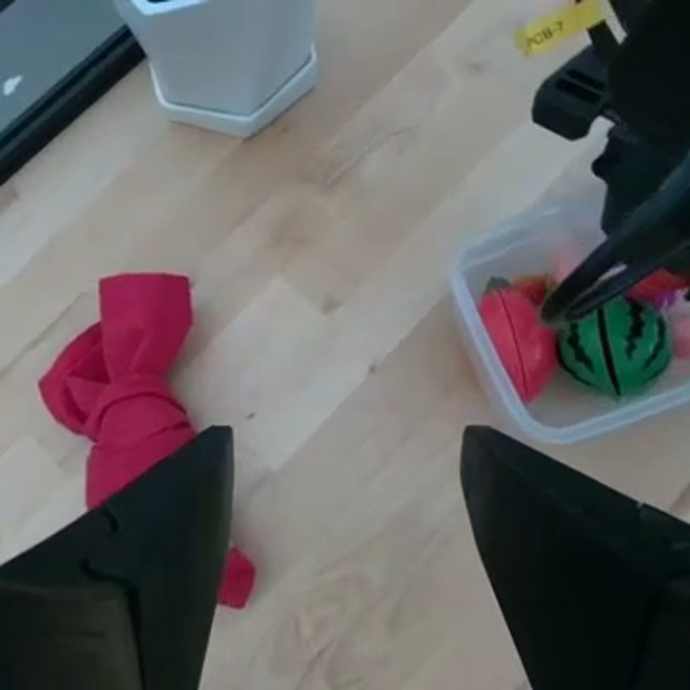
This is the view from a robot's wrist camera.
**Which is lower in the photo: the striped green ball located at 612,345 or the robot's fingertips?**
the robot's fingertips

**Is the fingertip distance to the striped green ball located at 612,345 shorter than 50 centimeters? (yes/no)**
yes

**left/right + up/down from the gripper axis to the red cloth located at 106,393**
12.2 centimeters to the left; 9.2 centimeters down

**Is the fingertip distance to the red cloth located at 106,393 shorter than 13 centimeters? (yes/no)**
no

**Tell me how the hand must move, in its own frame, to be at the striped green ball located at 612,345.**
16.3 centimeters to the right; 5.8 centimeters down; 22.6 centimeters forward

